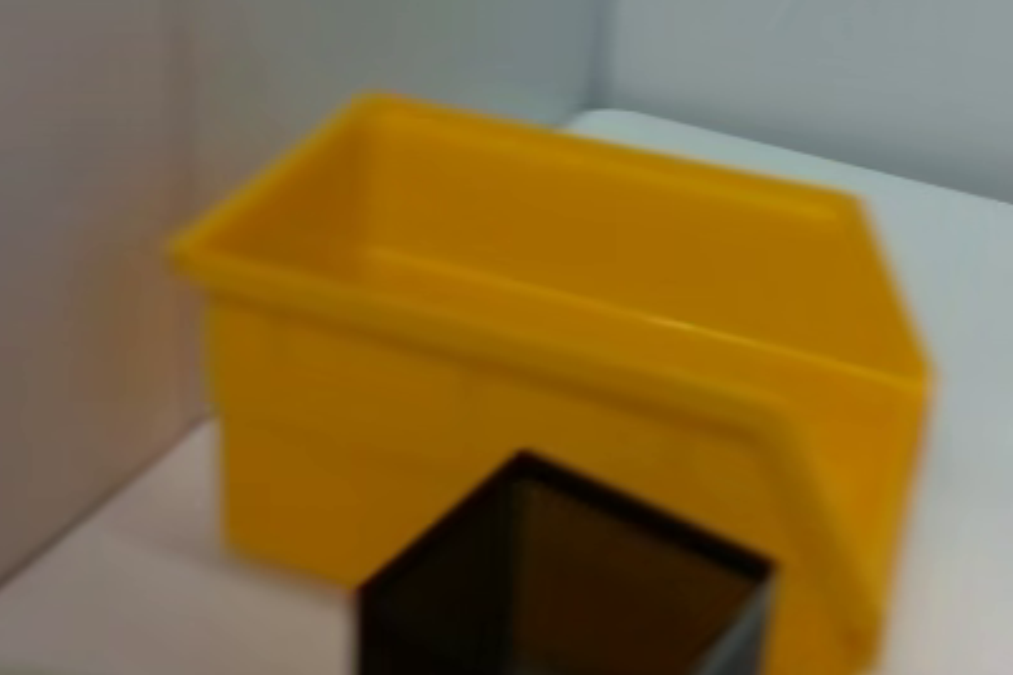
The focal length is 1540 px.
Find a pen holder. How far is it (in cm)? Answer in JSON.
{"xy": [564, 615], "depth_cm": 40.4}
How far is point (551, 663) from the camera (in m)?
0.412
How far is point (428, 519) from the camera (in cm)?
47.3
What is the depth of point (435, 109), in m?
0.563
